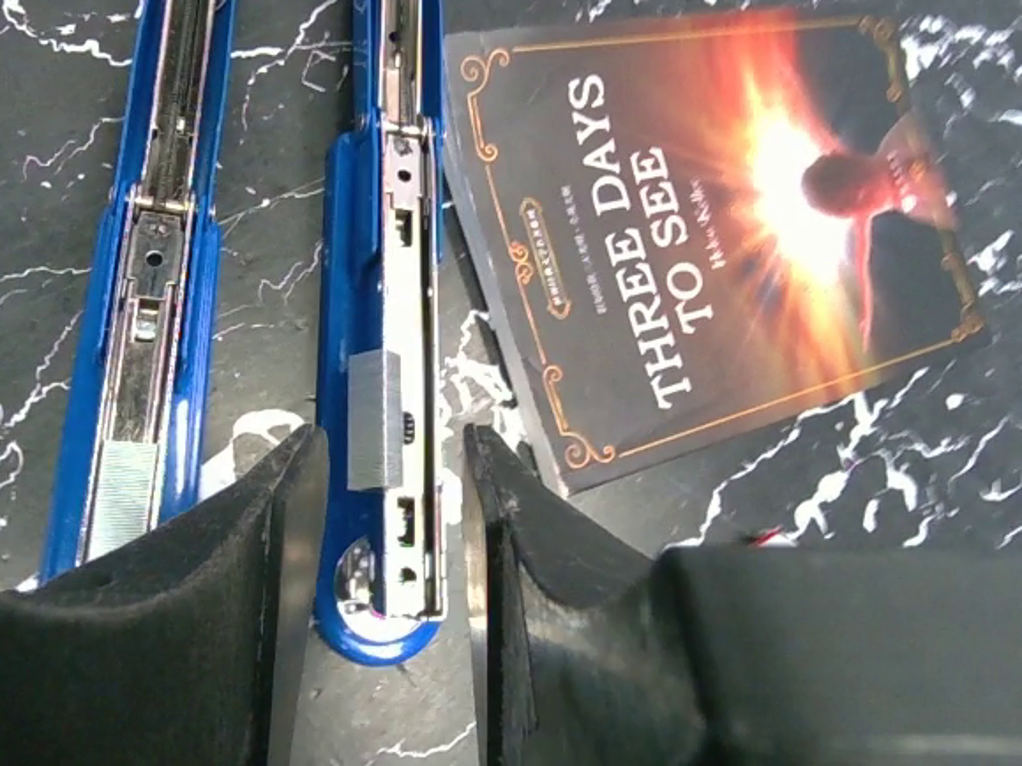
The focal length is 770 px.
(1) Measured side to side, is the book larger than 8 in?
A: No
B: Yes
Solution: A
